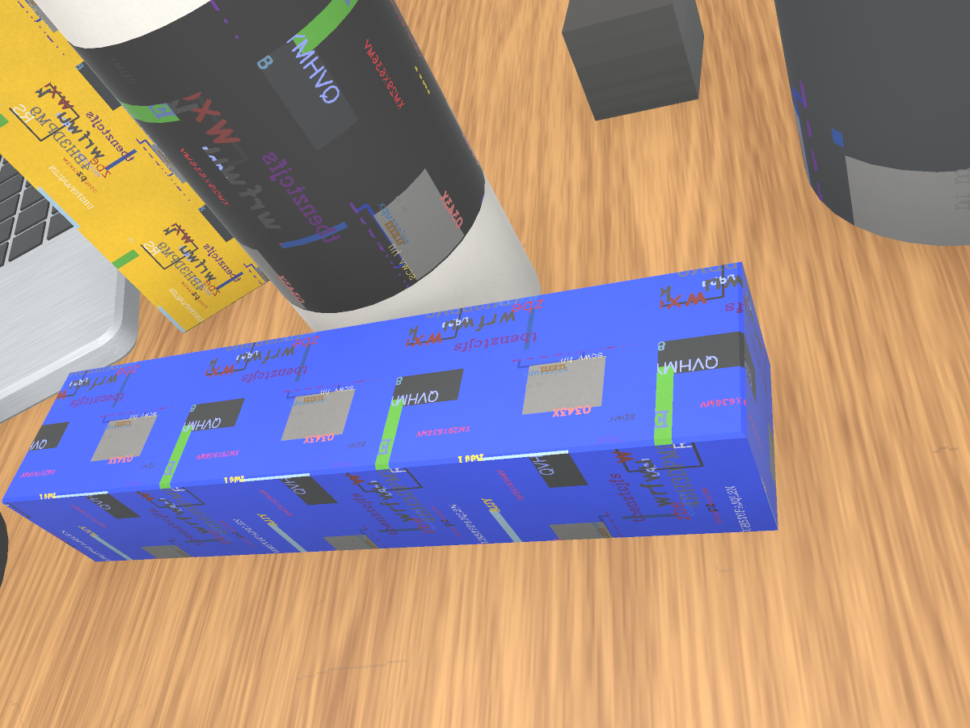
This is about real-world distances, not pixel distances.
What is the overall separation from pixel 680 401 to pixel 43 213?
0.319 metres

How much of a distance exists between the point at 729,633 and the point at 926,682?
0.111 feet

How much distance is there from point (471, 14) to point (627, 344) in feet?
0.770

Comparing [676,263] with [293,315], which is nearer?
[676,263]

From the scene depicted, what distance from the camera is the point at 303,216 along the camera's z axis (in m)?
0.185

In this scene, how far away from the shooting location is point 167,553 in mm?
235

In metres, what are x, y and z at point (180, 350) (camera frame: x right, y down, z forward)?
(-0.102, -0.004, 0.297)

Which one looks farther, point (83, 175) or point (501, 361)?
point (83, 175)

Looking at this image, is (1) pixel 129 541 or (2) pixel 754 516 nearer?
(2) pixel 754 516

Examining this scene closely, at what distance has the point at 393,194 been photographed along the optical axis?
18.9 centimetres

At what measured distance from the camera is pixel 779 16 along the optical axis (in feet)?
0.614

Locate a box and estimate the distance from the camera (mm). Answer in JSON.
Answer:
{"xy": [425, 431], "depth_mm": 180}

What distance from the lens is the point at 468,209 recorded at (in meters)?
0.207

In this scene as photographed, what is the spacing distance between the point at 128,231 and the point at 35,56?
5.7 centimetres

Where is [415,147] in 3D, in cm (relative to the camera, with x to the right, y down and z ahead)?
(-1.5, -4.6, 18.9)

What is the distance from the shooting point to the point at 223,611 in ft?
0.723

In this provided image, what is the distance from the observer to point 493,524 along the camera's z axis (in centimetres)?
19.2

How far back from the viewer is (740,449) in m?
0.154
